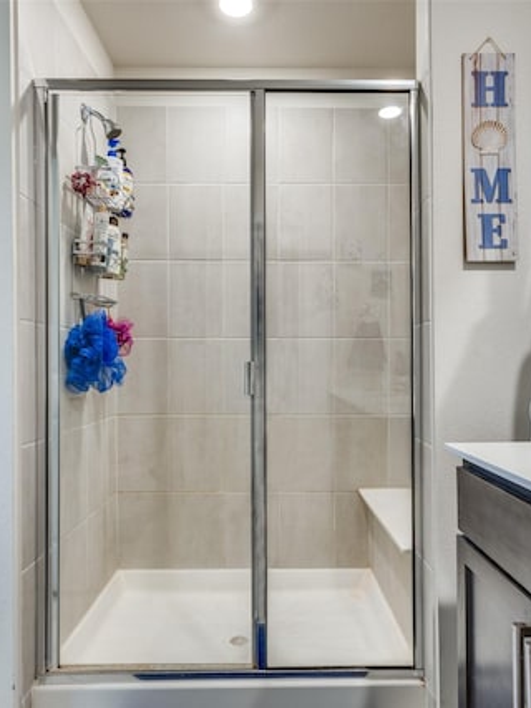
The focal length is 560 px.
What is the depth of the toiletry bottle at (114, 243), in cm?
189.2
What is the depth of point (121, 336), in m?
1.919
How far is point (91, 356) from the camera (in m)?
1.833
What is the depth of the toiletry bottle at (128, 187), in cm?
189.8
